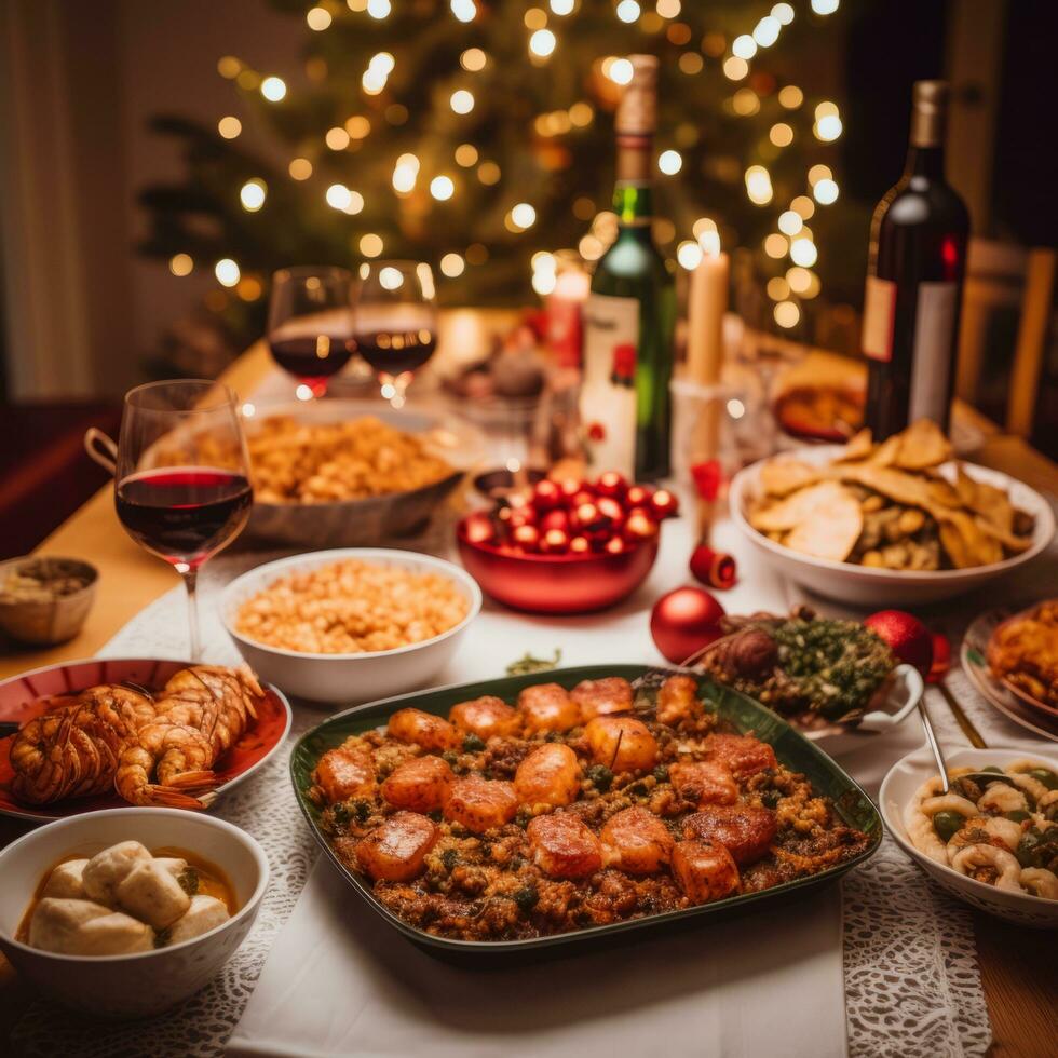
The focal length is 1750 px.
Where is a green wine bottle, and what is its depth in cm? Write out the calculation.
Pixel: (629, 308)
Opposite edges: (626, 476), (639, 55)
Span in the image = √((639 - 626)² + (476 - 55)²) = 421 px
True span ≈ 34.3 cm
Depth = focal length · true span / span in the image = 1750 · 34.3 / 421 = 142.6 cm
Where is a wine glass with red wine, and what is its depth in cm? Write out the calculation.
Pixel: (181, 476)
Opposite edges: (177, 381), (192, 660)
Span in the image = √((192 - 177)² + (660 - 381)²) = 279 px
True span ≈ 17.2 cm
Depth = focal length · true span / span in the image = 1750 · 17.2 / 279 = 107.9 cm
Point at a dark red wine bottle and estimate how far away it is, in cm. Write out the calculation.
Pixel: (914, 282)
Opposite edges: (898, 431), (931, 81)
Span in the image = √((931 - 898)² + (431 - 81)²) = 352 px
True span ≈ 26.1 cm
Depth = focal length · true span / span in the image = 1750 · 26.1 / 352 = 129.8 cm
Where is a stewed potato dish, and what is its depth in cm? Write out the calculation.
Pixel: (568, 809)
Opposite edges: (322, 813), (866, 835)
Span in the image = √((866 - 322)² + (835 - 813)²) = 544 px
True span ≈ 29.7 cm
Depth = focal length · true span / span in the image = 1750 · 29.7 / 544 = 95.5 cm
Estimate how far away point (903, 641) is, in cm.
110.8
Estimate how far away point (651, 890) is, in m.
0.91
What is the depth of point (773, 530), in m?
1.26
